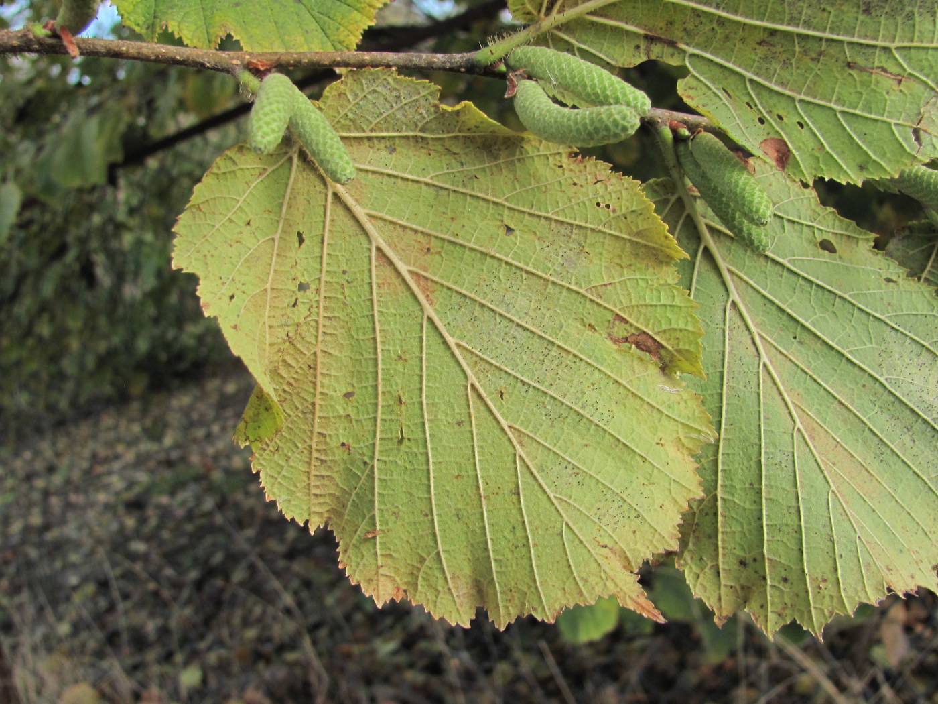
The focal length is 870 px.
estimated depth of the large green leaf @ 456,356 (cm) ... 14.5
the textured catkin scale @ 577,78 or the point at 929,322 in front ... textured catkin scale @ 577,78
the point at 389,579 z-depth (cm) ... 14.7
the point at 415,571 depth from viewpoint (cm) ... 14.7
